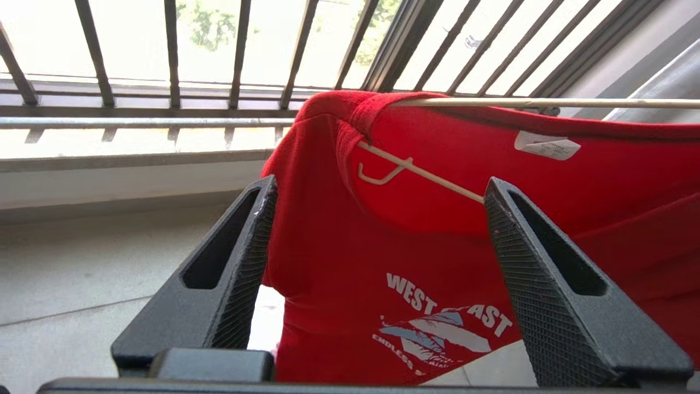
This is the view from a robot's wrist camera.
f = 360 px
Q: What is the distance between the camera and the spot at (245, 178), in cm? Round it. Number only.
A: 100
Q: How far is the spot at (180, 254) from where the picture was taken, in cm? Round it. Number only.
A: 96
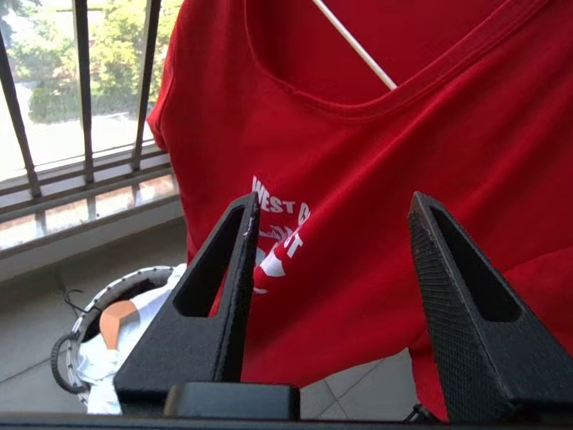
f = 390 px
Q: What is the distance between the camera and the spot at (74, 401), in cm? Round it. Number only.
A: 82
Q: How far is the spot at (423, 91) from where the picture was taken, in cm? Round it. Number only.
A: 27
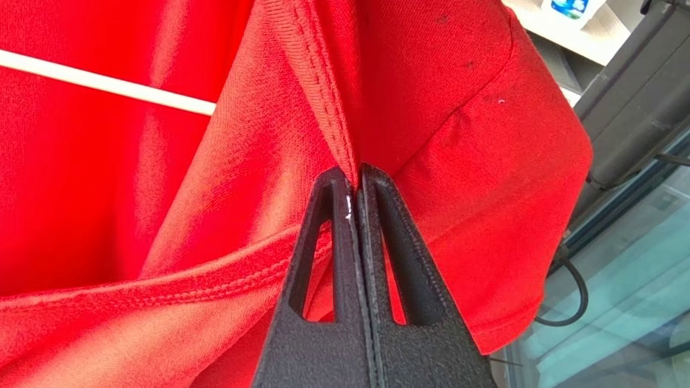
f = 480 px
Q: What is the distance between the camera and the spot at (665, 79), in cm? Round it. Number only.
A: 31
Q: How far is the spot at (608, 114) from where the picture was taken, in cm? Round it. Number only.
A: 34
